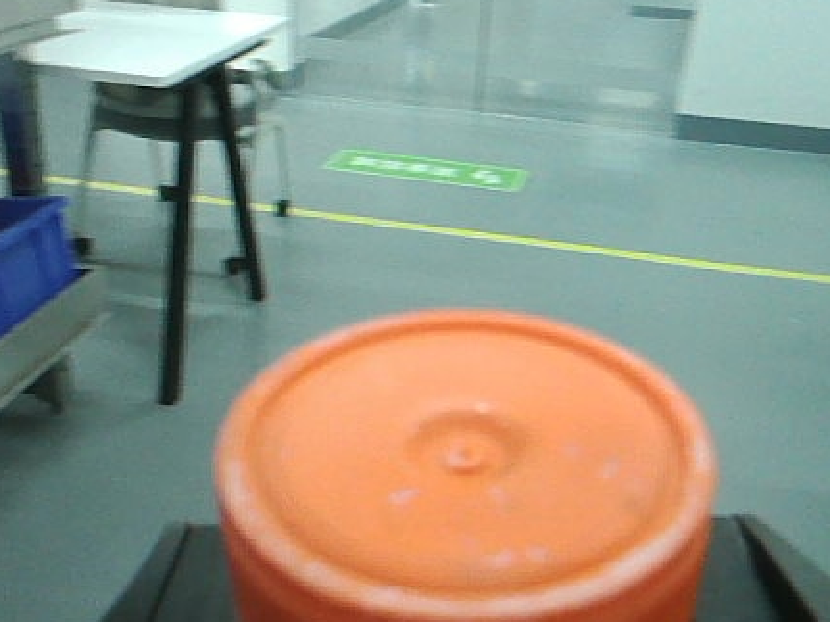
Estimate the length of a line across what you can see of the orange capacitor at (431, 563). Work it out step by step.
Physical size ≈ 3.8 cm
Edge pixels: (229, 563), (702, 563)
Apparent size = 702 - 229 = 473 px
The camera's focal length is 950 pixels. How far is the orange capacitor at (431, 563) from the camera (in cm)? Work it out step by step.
Depth = focal length · physical size / apparent size = 950 · 3.8 / 473 = 7.6 cm
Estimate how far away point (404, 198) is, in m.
3.454
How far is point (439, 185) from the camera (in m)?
3.608
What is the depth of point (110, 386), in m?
2.185
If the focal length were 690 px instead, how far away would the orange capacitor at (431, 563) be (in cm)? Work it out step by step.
Depth = focal length · physical size / apparent size = 690 · 3.8 / 473 = 5.5 cm
